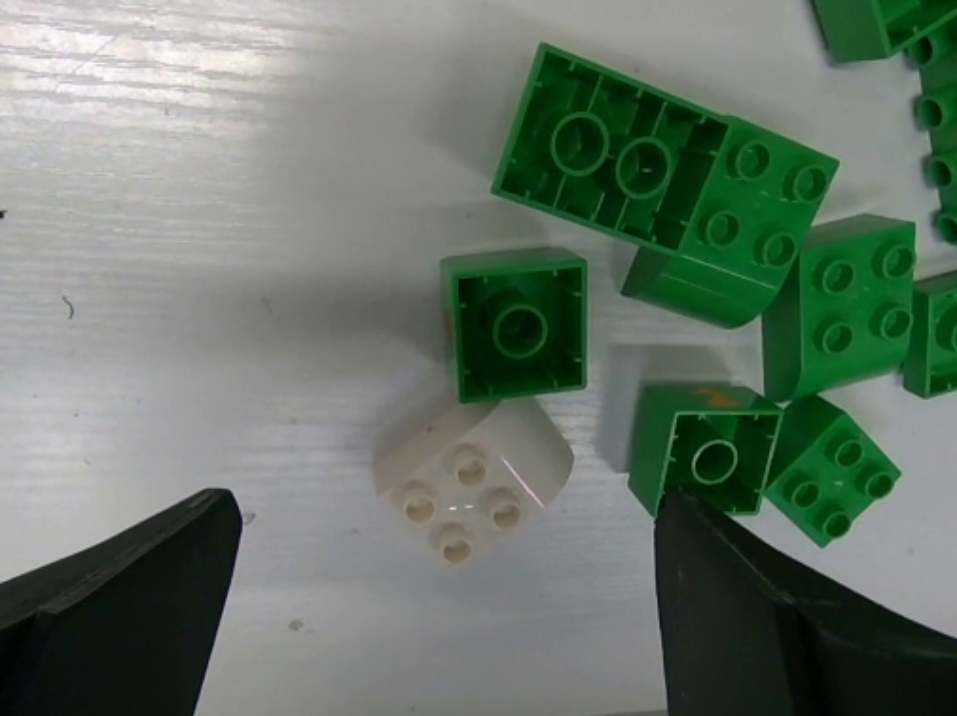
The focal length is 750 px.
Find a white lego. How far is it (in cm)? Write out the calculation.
Position in the image: (482, 468)
Edge pixels: (406, 524), (549, 418)
Size in the image = sqrt((549 - 406)^2 + (524 - 418)^2) = 178 px
Real size ≈ 4.8 cm
Depth = focal length * real size / size in the image = 750 * 4.8 / 178 = 20.2 cm
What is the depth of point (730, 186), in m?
0.171
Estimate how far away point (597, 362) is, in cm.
20.4
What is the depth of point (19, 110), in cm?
15.9
